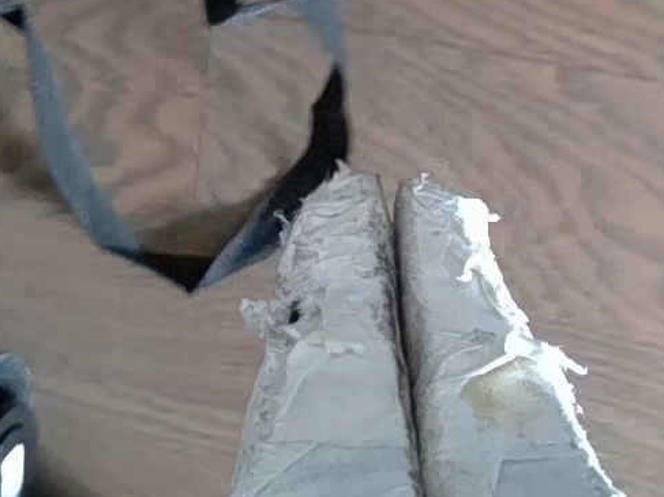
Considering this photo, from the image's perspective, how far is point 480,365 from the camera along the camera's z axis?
0.315 feet

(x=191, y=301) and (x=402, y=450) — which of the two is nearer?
(x=402, y=450)

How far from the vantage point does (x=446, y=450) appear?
0.280 feet

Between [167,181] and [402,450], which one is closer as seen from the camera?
[402,450]

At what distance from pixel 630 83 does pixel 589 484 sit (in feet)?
1.283

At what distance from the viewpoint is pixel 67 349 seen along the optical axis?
520 mm

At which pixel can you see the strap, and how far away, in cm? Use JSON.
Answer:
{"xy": [57, 145], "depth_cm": 47.4}

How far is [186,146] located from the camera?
478 millimetres

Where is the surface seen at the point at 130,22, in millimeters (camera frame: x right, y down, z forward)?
(-106, -119, 463)

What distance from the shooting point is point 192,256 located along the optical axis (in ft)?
1.616

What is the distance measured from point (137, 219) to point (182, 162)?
0.043 metres

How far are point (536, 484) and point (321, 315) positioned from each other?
0.030 meters

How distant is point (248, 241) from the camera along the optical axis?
1.581ft

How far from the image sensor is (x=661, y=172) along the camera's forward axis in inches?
17.76

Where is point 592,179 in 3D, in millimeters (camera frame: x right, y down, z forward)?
(133, -35, 456)

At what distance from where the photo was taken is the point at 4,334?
0.523 meters

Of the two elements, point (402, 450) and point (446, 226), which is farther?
point (446, 226)

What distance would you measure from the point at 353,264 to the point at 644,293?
1.306ft
